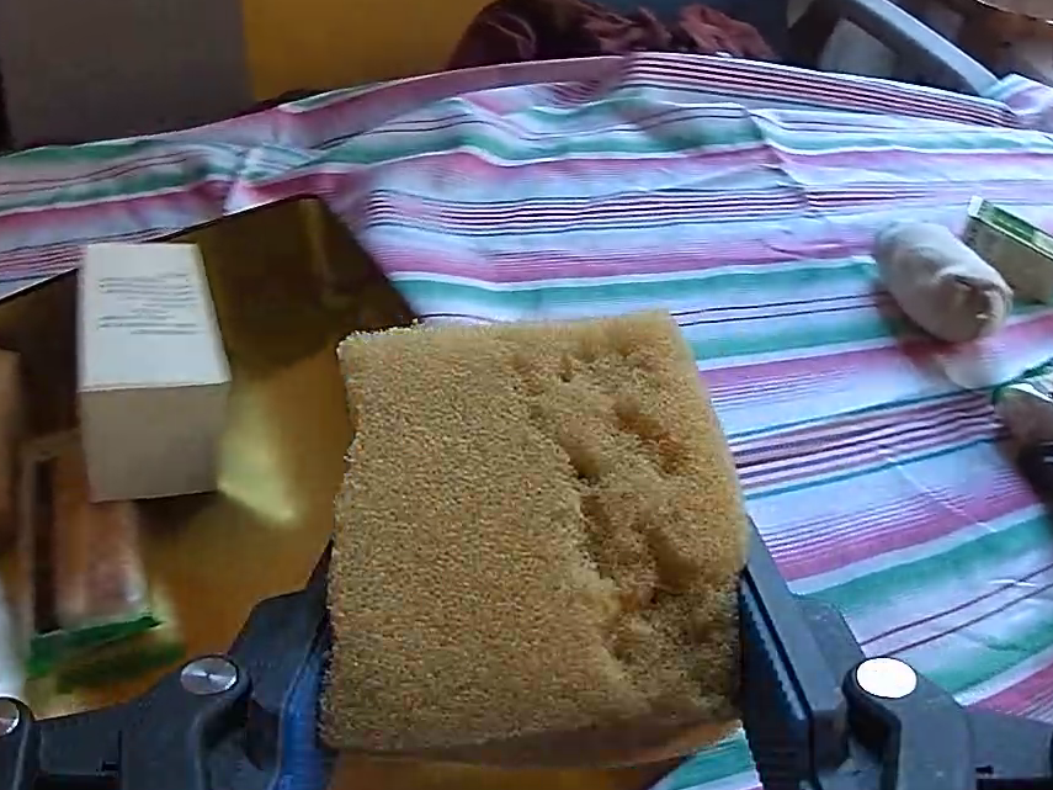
depth at the striped cloth: 44 centimeters
the yellow-brown sponge at (536, 510) width, estimated: 6 centimeters
depth reading for the yellow-brown sponge at (536, 510): 10 centimeters
the white roll at (940, 282) distance to camera: 34 centimeters
the white box at (153, 371)–the yellow-brown sponge at (536, 510) distance: 18 centimeters
